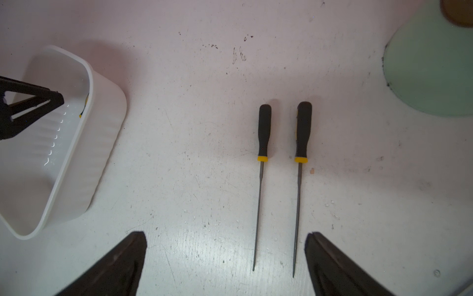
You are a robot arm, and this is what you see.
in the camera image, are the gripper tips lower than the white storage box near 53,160 Yes.
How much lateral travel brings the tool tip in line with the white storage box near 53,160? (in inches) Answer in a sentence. The lateral move that lines the hand up with the white storage box near 53,160 is 13.3 inches to the left.
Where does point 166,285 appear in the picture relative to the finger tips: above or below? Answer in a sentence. Point 166,285 appears below the finger tips in the picture.
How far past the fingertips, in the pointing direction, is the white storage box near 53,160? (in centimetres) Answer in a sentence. The approach depth from the fingertips to the white storage box near 53,160 is about 20.6 centimetres.
